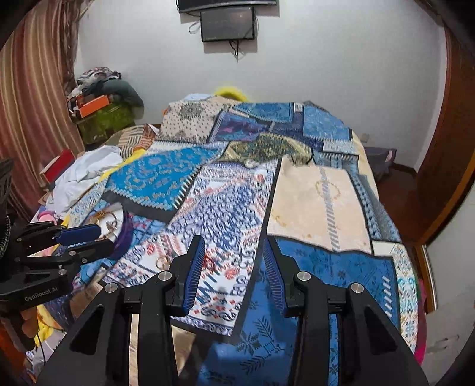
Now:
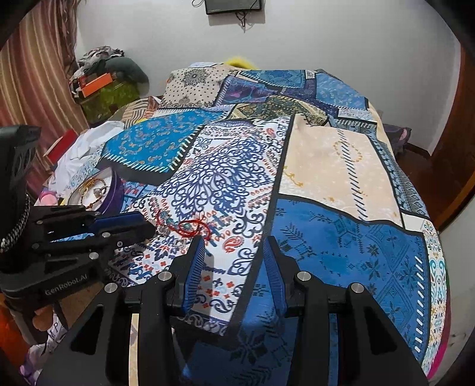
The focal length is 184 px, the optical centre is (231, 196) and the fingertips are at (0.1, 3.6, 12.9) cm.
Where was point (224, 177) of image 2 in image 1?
[223, 220]
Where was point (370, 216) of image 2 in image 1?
[341, 247]
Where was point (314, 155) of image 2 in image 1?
[297, 196]
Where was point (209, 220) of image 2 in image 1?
[213, 255]
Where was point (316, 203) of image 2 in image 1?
[296, 240]
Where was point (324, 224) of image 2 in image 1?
[301, 256]
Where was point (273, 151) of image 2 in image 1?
[262, 196]
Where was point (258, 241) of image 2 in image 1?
[251, 271]
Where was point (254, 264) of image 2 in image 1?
[248, 287]
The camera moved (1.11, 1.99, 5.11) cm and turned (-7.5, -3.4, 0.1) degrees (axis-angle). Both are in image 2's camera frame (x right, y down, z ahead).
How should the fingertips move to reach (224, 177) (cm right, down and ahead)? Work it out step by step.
In image 1: (223, 220)
Lens distortion: small
Corrected for the turn = (223, 220) rotated by (7.5, 3.4, -0.1) degrees = (234, 196)
Shift in y = 196 - 177 = 19 px
Pixels from centre = 196 - 196 = 0 px
Depth = (focal length * move down - pixels from centre * move ahead) / shift = (184 * 1.99 - 0 * 5.11) / 19 = (366.16 - 0) / 19 = 366.16 / 19 = 19.3 cm
Right of the camera = (x - centre x) * depth / focal length = (224 - 231) * 19.3 / 184 = -0.7 cm
Down from the camera = (y - centre y) * depth / focal length = (177 - 196) * 19.3 / 184 = -2.0 cm
From the fingertips = (right, down, depth) - fingertips = (-0.7, -2.0, 19.3) - (0.1, 3.6, 12.9) = (-0.8, -5.6, 6.4) cm
If I closed now, would that point be between the fingertips? no
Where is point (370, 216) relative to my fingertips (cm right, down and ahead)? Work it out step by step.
In image 1: (341, 247)
Lens distortion: too large to triangulate
Depth by eye: about 16.0 cm
Right of the camera: about 15.3 cm
Down from the camera: about 2.2 cm
From the fingertips = (right, down, depth) - fingertips = (15.3, 2.2, 16.0) - (0.1, 3.6, 12.9) = (15.2, -1.4, 3.1) cm
If I closed now, would that point be between the fingertips? no
